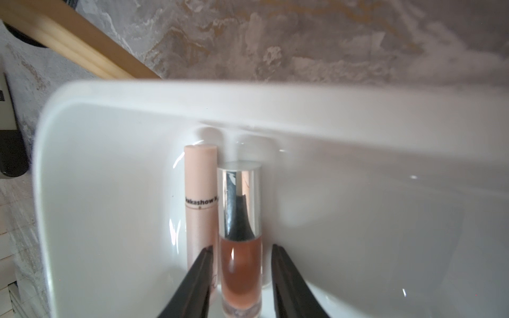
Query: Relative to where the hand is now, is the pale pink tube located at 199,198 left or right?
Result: Left
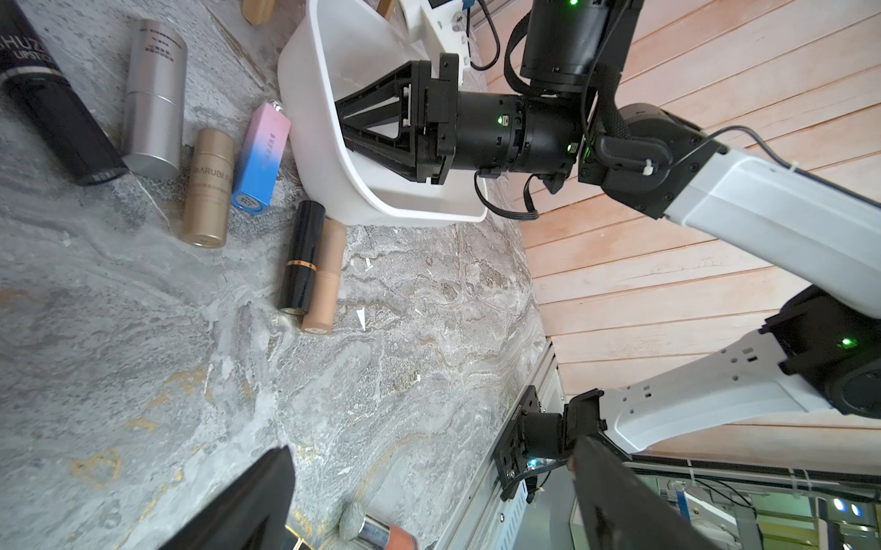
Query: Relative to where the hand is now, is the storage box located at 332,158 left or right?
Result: Left
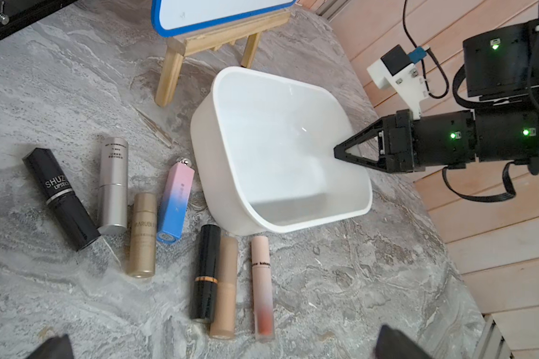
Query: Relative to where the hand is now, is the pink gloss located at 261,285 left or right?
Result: Right
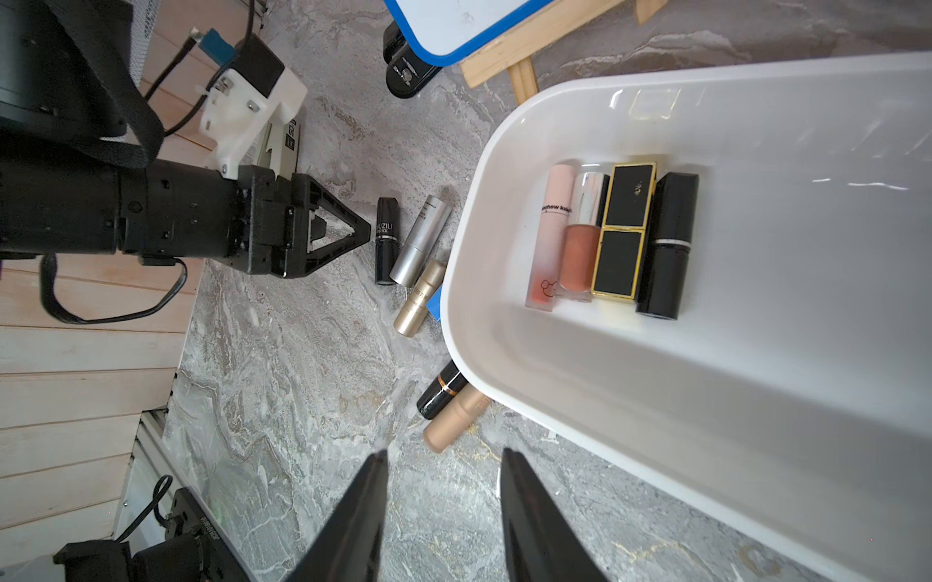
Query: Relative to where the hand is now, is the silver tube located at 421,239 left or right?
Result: Left
